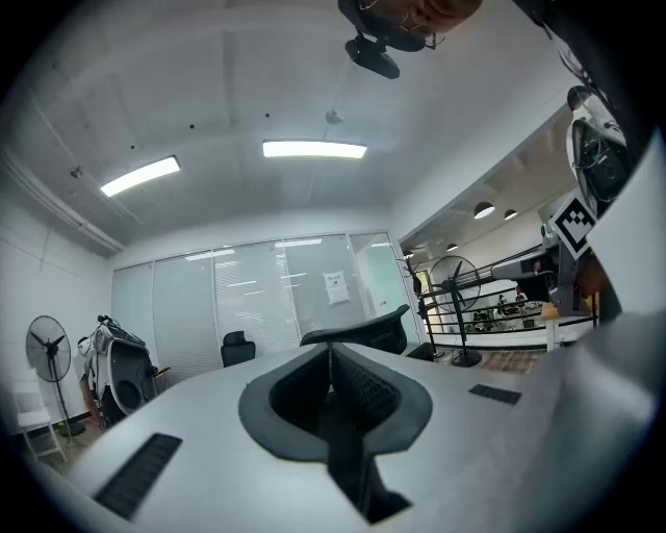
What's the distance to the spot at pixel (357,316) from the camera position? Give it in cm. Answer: The spot at pixel (357,316) sits about 227.4 cm away.
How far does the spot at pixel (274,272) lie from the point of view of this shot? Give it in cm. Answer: Approximately 209.3 cm.
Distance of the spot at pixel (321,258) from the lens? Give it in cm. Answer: I'd say 235.1 cm.
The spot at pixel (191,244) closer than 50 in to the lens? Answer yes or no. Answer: no
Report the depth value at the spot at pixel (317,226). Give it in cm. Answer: The depth is 249.2 cm.
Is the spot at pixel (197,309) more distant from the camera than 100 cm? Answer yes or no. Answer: yes
